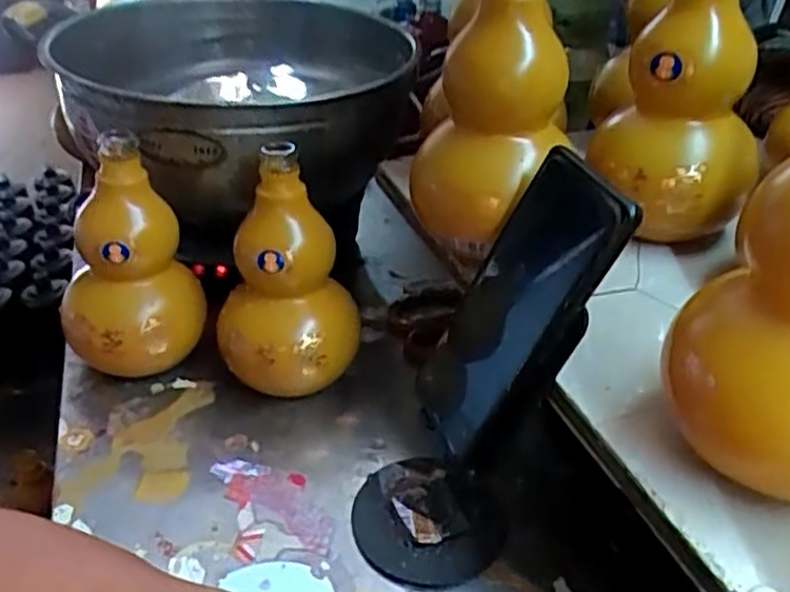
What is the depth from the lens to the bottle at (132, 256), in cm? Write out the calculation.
Edges: (134, 137), (96, 370)
Actual size parallel to the image plane ≈ 16.6 cm
Apparent size = √((134 − 96)² + (370 − 137)²) = 236 px
Focal length ≈ 750 px
Depth = focal length × actual size ÷ apparent size = 750 × 16.6 ÷ 236 = 52.8 cm
